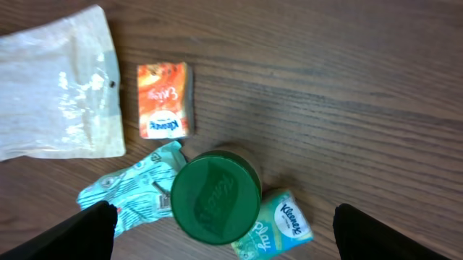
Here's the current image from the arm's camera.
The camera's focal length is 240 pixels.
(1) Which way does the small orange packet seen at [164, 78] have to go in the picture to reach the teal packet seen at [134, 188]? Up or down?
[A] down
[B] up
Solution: [A] down
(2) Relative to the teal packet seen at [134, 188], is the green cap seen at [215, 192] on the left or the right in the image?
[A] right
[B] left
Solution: [A] right
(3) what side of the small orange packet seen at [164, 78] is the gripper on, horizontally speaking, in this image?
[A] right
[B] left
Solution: [A] right
